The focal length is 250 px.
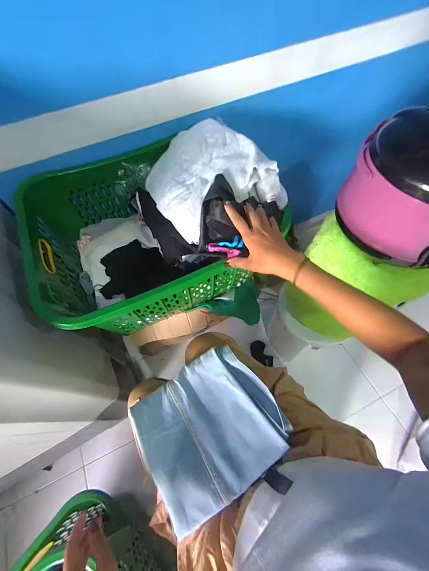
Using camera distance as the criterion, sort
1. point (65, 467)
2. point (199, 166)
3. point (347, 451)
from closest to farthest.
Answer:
point (347, 451) → point (199, 166) → point (65, 467)

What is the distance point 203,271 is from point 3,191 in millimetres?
554

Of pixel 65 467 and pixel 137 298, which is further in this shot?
pixel 65 467

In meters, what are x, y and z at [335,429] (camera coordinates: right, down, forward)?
(0.226, 0.269, 0.461)

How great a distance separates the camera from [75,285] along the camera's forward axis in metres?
0.652

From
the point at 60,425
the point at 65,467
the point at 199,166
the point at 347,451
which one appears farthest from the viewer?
the point at 65,467

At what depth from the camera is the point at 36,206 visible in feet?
1.969

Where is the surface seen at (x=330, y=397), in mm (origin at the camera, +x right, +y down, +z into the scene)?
(479, 464, 1027)

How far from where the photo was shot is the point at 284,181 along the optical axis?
1.137 metres

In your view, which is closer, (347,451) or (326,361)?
(347,451)

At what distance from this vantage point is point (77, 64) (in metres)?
0.901

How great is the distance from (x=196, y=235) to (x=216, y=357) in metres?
0.259

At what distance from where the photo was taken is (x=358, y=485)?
212 mm

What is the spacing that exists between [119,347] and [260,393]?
0.862 meters

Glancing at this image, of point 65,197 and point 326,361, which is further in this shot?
point 326,361

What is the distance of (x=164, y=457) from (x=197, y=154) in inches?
24.84

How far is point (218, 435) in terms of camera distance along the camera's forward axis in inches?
17.79

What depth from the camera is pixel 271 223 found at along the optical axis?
455mm

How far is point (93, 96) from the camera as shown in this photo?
973 millimetres

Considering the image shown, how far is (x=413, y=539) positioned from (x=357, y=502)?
0.040m

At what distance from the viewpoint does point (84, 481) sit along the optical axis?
3.132ft

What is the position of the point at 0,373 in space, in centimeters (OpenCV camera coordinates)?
(-37.3, 15.5, 43.3)

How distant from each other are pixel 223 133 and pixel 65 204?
0.468m
